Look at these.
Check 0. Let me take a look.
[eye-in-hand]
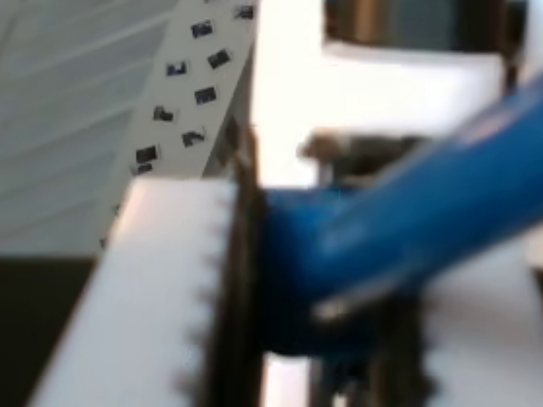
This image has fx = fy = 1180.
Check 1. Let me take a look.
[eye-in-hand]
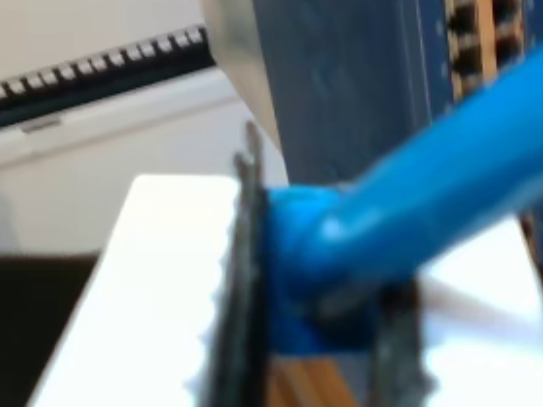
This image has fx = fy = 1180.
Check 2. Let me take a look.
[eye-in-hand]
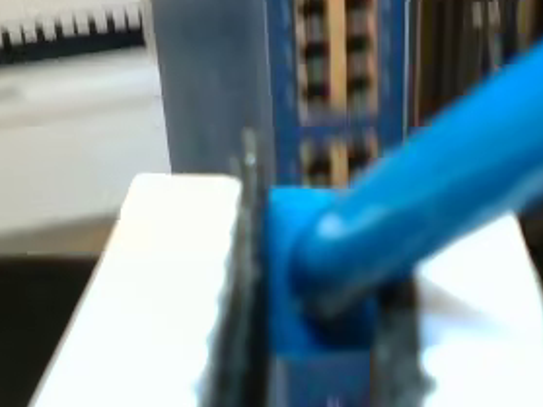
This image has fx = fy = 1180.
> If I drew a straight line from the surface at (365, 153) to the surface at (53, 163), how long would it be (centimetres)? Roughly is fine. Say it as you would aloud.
three hundred fifty-four centimetres
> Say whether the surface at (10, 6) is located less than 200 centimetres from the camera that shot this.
no
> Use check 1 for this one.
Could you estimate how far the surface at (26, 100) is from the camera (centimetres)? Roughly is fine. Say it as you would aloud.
one hundred eighteen centimetres
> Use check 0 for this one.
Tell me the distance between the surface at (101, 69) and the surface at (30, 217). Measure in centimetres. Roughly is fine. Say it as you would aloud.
fifty centimetres
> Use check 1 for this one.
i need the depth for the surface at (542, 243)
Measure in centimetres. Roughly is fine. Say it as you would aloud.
forty-two centimetres
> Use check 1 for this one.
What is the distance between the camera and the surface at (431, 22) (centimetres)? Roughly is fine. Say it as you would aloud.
thirty-six centimetres
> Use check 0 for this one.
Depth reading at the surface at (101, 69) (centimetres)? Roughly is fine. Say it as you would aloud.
three hundred seventy centimetres
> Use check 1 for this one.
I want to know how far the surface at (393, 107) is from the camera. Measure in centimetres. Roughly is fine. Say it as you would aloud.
forty-one centimetres
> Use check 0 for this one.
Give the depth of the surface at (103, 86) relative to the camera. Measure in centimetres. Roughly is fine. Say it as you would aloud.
three hundred seventy-one centimetres
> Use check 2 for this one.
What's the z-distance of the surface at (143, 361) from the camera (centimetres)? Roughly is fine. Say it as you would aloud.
eight centimetres
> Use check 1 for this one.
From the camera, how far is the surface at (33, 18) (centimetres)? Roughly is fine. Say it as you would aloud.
two hundred seventy-five centimetres
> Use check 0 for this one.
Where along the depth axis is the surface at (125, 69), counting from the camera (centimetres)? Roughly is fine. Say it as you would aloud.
three hundred seventy centimetres
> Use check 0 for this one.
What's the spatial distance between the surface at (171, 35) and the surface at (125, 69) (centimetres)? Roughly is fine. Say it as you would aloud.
eighteen centimetres
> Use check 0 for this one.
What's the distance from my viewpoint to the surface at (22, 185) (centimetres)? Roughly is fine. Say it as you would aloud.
three hundred sixty-nine centimetres
